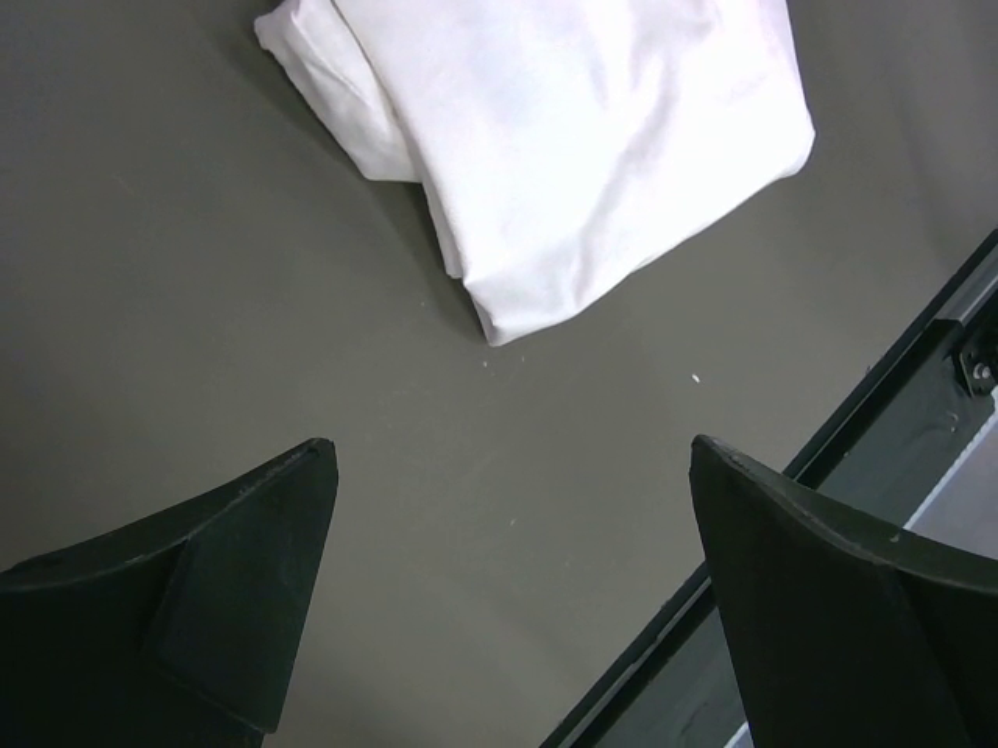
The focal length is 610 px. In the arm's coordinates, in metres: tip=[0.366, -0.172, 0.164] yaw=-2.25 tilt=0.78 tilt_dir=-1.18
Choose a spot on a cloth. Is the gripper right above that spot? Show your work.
Cloth: pixel (577, 136)
Where the gripper would land: (375, 357)
Gap right in the image ~ 0.086 m
Gap up in the image ~ 0.097 m
Image right, in the arm's axes = (cos(yaw), sin(yaw)) = (cos(-2.25), sin(-2.25)) = (-0.628, -0.778)
Image up, in the arm's axes = (-sin(yaw), cos(yaw)) = (0.778, -0.628)
Move = gap right * image right + gap up * image up = 0.086 * (-0.628, -0.778) + 0.097 * (0.778, -0.628) = (0.021, -0.128) m
New position = tip + move = (0.366, -0.172) + (0.021, -0.128) = (0.387, -0.300) m
Length of the move = sqrt(0.021**2 + (-0.128)**2) = 0.130 m
Lined up (within 0.02 m)? 0.130 >= 0.02, so no
